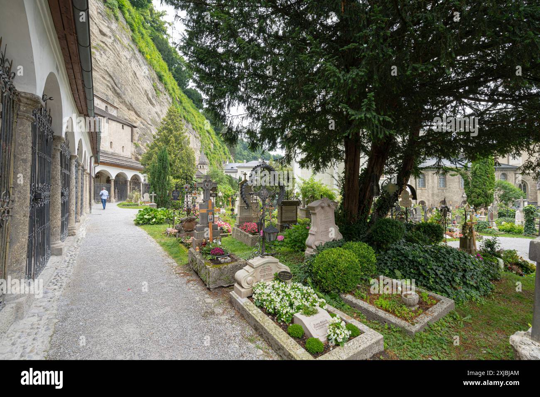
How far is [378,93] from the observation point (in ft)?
15.2

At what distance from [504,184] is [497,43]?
34.5 m

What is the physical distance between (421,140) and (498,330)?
4.22 meters

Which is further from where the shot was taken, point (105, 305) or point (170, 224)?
point (170, 224)

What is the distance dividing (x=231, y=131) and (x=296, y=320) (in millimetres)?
5447

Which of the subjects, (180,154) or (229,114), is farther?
(180,154)

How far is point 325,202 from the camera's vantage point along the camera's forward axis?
7004mm

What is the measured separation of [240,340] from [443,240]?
10246 mm

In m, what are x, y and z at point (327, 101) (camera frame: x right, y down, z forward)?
(1.21, -2.04, 5.15)

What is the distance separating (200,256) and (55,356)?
3296mm

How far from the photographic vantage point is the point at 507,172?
33.5m

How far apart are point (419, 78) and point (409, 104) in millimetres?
502

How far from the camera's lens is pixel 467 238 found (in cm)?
846

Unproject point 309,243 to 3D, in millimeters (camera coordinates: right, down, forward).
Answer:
(1109, 1285, 6902)

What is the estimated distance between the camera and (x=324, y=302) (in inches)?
155

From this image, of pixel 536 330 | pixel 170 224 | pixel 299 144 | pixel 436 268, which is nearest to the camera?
pixel 536 330

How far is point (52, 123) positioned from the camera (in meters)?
6.45

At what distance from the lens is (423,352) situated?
10.9 ft

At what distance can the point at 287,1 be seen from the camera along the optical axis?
210 inches

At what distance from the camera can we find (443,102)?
555 cm

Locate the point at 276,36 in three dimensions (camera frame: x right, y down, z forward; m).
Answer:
(0.14, -3.59, 5.42)

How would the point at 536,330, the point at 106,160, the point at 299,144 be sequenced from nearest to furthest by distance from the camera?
the point at 536,330 < the point at 299,144 < the point at 106,160

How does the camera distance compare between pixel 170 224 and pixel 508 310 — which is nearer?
pixel 508 310
